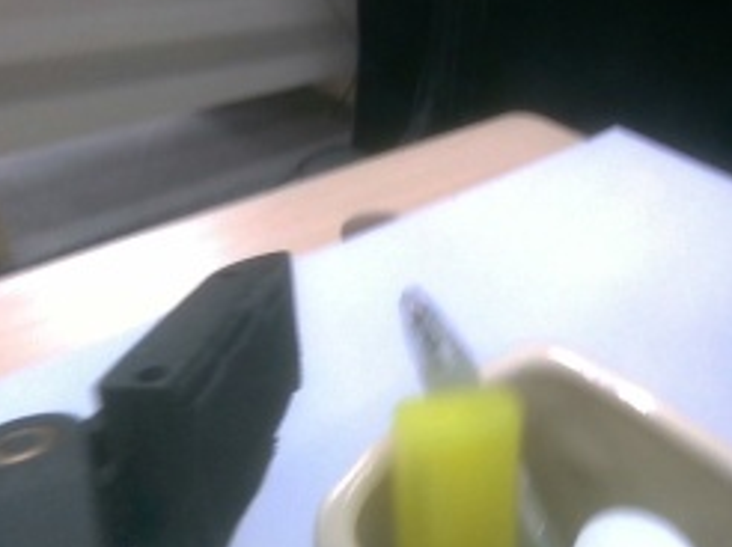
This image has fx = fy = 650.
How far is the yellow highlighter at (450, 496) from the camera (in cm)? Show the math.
True span ≈ 2.3 cm
Edge pixels: (394, 496), (516, 496)
Apparent span = 516 - 394 = 122 px
Depth = focal length × true span / apparent span = 650 × 2.3 / 122 = 12.3 cm
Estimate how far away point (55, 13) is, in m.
1.19
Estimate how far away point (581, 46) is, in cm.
114.1
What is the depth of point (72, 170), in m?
1.61
